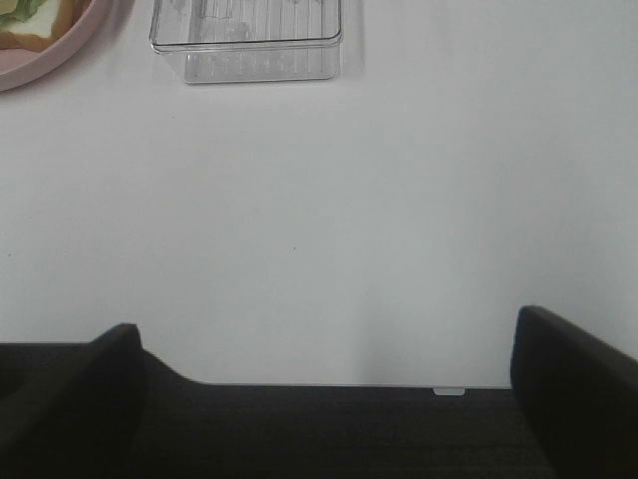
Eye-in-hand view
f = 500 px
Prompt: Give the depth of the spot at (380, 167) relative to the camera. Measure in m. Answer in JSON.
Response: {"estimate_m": 0.353}

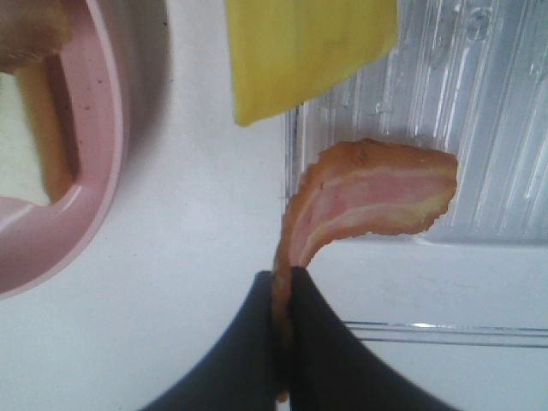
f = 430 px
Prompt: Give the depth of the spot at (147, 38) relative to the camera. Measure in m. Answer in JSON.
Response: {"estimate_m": 0.163}

